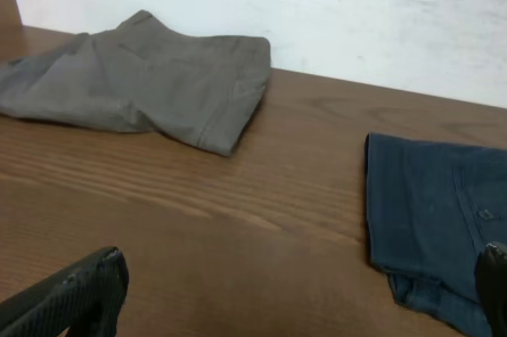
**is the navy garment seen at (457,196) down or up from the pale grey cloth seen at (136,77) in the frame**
Down

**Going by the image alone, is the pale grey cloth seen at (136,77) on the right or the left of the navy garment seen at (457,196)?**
Left

